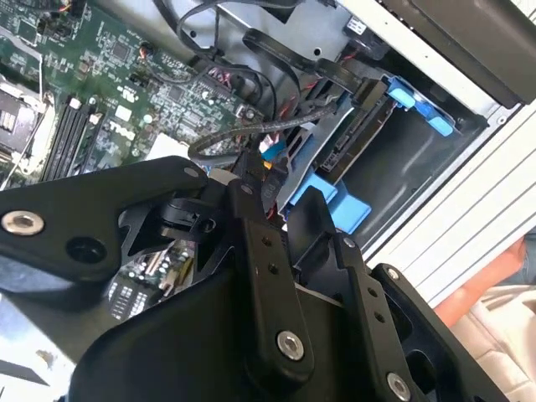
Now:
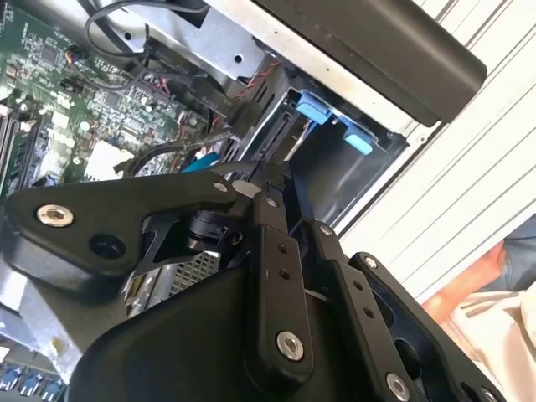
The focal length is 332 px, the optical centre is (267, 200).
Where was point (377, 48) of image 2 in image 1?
[472, 37]
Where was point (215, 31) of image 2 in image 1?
[299, 26]
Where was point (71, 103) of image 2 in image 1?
[135, 97]
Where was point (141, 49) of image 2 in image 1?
[207, 46]
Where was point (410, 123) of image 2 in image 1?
[493, 105]
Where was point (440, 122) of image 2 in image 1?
[519, 104]
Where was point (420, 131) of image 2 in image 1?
[501, 113]
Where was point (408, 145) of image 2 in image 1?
[488, 126]
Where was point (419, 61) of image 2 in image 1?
[507, 49]
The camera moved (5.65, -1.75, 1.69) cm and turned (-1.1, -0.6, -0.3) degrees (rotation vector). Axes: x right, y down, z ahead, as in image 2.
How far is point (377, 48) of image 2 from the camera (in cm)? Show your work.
In image 1: (472, 37)
Lens distortion: small
With the camera's turn undone = (472, 37) rotated by (1.1, 0.6, 0.3) degrees = (480, 29)
Disparity in x = 480 − 377 = 103 px
Pixels from centre = 480 − 267 = 213 px
Depth = (focal length × move right − pixels from centre × move ahead) ÷ disparity = (332 × 5.65 − 213 × 1.69) ÷ 103 = (1875.8 − 359.97) ÷ 103 = 1515.83 ÷ 103 = 14.7 cm
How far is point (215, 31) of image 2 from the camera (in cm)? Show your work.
In image 1: (299, 26)
Lens distortion: small
With the camera's turn undone = (299, 26) rotated by (1.1, 0.6, 0.3) degrees = (304, 18)
Disparity in x = 304 − 215 = 89 px
Pixels from centre = 304 − 267 = 37 px
Depth = (focal length × move right − pixels from centre × move ahead) ÷ disparity = (332 × 5.65 − 37 × 1.69) ÷ 89 = (1875.8 − 62.53) ÷ 89 = 1813.27 ÷ 89 = 20.4 cm
